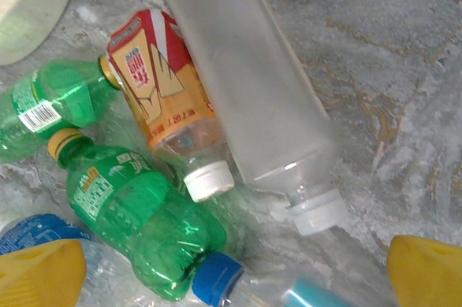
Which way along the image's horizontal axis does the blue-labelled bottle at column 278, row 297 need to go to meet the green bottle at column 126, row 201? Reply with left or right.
left
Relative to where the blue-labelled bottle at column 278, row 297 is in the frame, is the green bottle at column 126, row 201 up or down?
up
